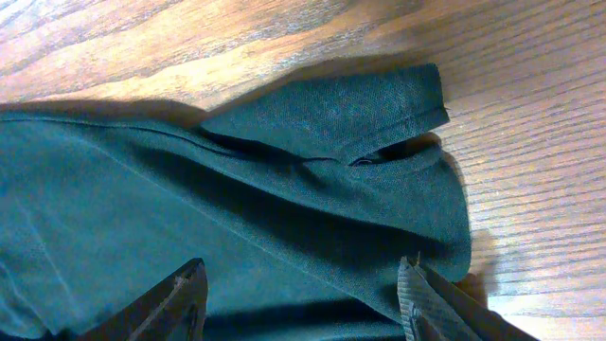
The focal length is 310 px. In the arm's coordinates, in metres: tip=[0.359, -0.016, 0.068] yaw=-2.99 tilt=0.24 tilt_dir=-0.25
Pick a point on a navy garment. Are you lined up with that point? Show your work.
Navy garment: pixel (270, 192)
Where the gripper would land: (331, 192)
Error right in the image ≈ -0.034 m
Error up in the image ≈ -0.005 m
Image right, in the arm's axes = (cos(yaw), sin(yaw)) = (cos(-2.99), sin(-2.99)) = (-0.989, -0.151)
Image up, in the arm's axes = (-sin(yaw), cos(yaw)) = (0.151, -0.989)
Move = error right × image right + error up × image up = -0.034 × (-0.989, -0.151) + (-0.005) × (0.151, -0.989) = (0.033, 0.010) m
Goal = tip + move = (0.359, -0.016) + (0.033, 0.010) = (0.392, -0.006) m
Length of the move = √(0.033² + 0.010²) = 0.034 m
Lined up (within 0.02 m)? 0.034 ≥ 0.02, so no
